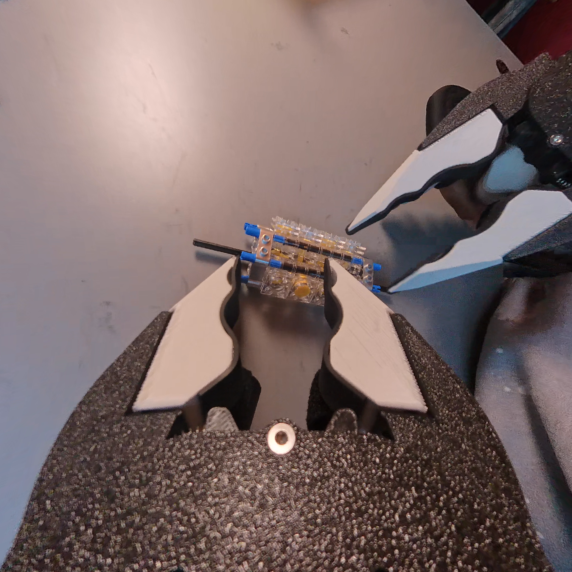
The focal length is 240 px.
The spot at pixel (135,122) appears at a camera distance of 154 mm.
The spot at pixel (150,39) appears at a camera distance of 171 mm.
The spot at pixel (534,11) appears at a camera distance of 603 mm.
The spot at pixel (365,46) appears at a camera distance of 265 mm.
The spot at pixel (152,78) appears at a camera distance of 165 mm.
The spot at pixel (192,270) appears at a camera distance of 146 mm.
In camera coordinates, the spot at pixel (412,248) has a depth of 219 mm.
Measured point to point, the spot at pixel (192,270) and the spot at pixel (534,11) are 1064 mm apart.
